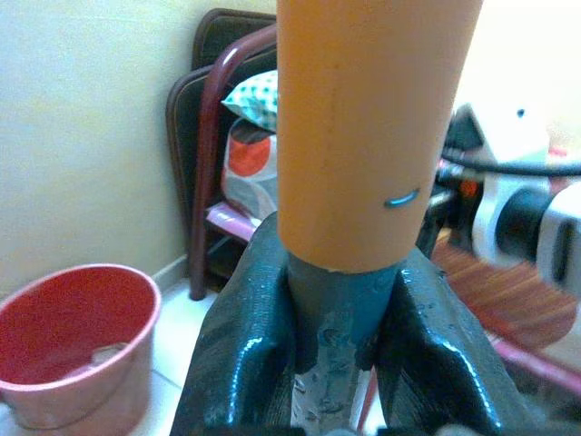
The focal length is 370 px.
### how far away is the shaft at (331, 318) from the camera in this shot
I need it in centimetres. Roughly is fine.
7

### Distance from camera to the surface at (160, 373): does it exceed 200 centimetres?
no

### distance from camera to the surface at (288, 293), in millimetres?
68

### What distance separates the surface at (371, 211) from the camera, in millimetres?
55

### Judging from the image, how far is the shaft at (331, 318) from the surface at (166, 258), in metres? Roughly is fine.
1.09

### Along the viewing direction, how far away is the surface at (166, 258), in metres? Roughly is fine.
1.08

